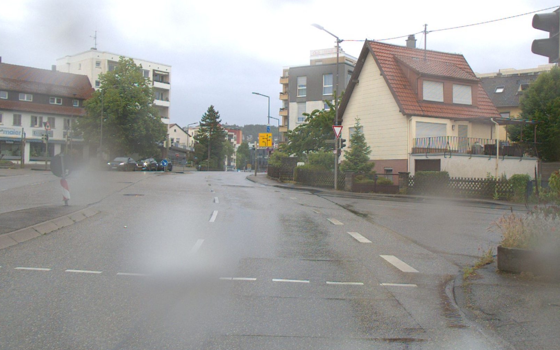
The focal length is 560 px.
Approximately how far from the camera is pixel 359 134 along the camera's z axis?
123 ft

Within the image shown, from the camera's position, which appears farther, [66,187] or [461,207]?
[461,207]

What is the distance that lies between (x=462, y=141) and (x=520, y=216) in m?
27.7

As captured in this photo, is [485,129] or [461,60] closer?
[485,129]

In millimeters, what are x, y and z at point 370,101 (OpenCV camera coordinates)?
(5866, -4587, 36136)

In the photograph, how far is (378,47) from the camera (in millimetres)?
35603

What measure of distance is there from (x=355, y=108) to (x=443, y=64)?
258 inches

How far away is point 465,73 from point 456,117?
14.1ft

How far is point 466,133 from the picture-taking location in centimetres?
3462

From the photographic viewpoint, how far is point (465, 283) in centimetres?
690

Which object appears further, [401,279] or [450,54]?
[450,54]

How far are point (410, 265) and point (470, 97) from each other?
29414 mm

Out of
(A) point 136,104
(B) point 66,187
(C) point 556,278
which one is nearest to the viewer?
(C) point 556,278

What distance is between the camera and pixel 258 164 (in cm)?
6284

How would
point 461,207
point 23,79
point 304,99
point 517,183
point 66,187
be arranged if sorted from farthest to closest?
point 23,79 > point 304,99 > point 517,183 > point 461,207 > point 66,187

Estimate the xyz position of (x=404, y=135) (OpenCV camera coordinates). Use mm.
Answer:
(7414, -2216, 32991)

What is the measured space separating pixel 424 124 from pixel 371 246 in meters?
23.7

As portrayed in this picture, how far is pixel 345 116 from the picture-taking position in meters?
38.7

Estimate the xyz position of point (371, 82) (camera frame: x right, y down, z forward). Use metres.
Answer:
(5.92, -5.72, 36.06)

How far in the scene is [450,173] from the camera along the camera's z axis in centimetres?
2989

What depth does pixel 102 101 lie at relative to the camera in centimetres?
7373

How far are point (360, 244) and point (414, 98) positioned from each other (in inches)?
956

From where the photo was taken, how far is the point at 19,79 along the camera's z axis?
76.3 metres
